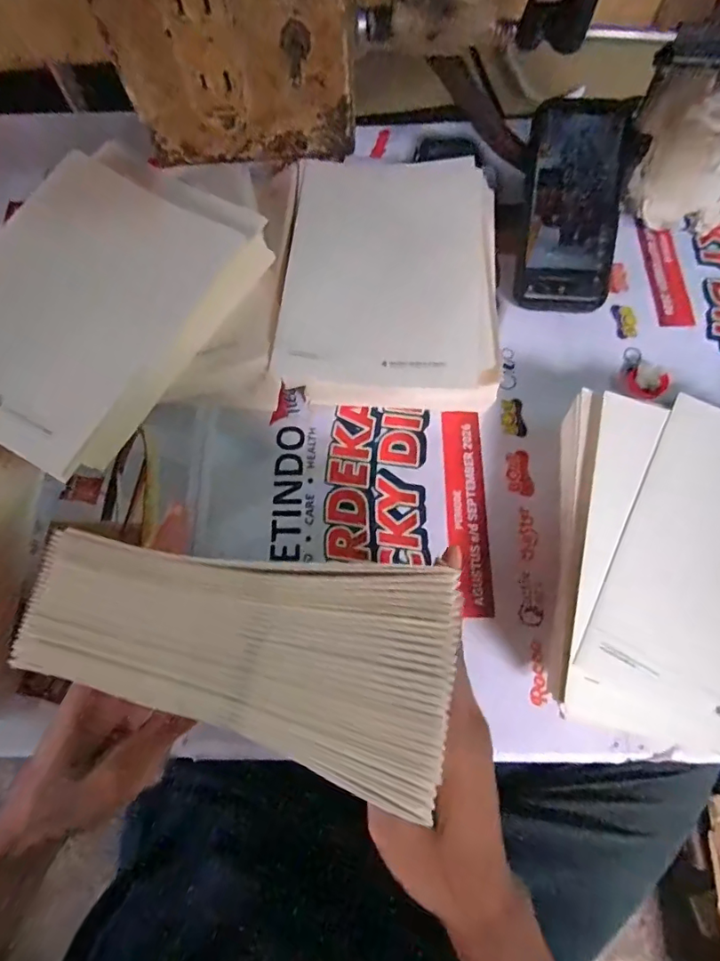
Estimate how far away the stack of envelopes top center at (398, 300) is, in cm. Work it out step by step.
Edges: (378, 160), (378, 408)
True size parallel to the image plane: about 21.7 cm
Apparent size = 408 - 160 = 248 px
Focal length: about 510 px
Depth = focal length * true size / apparent size = 510 * 21.7 / 248 = 44.6 cm
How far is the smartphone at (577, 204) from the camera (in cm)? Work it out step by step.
Edges: (590, 99), (567, 312)
True size parallel to the image plane: about 18.9 cm
Apparent size = sqrt((590 - 567)^2 + (312 - 99)^2) = 214 px
Depth = focal length * true size / apparent size = 510 * 18.9 / 214 = 45.0 cm
